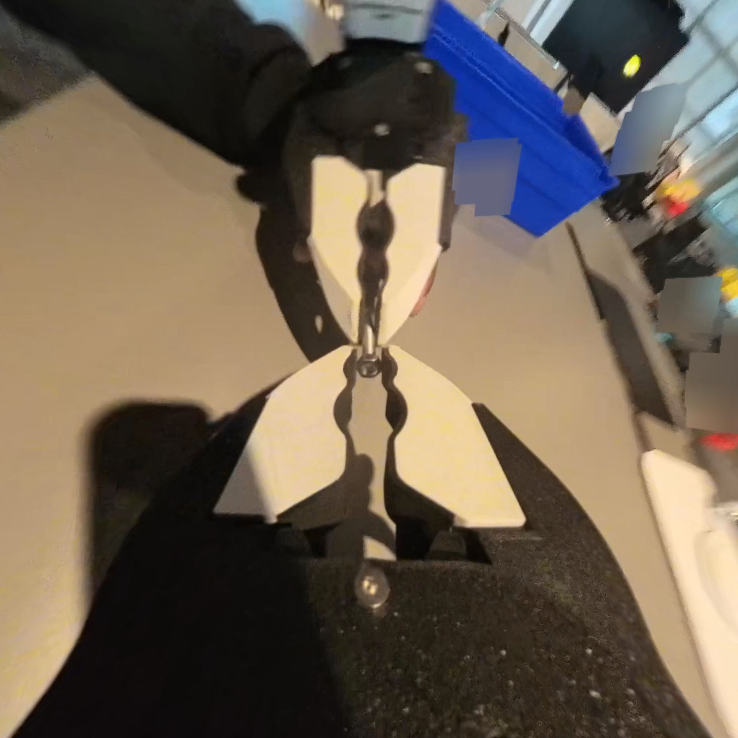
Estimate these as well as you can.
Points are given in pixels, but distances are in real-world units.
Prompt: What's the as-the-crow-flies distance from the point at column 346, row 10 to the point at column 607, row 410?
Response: Roughly 39.7 cm.

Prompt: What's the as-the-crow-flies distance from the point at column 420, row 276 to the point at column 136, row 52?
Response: Roughly 25.6 cm.

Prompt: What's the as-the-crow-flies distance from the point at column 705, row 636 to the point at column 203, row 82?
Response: Roughly 56.9 cm.

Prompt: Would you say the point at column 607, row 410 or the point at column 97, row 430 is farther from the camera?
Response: The point at column 607, row 410.

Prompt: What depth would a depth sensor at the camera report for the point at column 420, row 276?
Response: Roughly 14.7 cm.

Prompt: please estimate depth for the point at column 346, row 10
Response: Roughly 13.7 cm.

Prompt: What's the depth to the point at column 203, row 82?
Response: Roughly 21.1 cm.

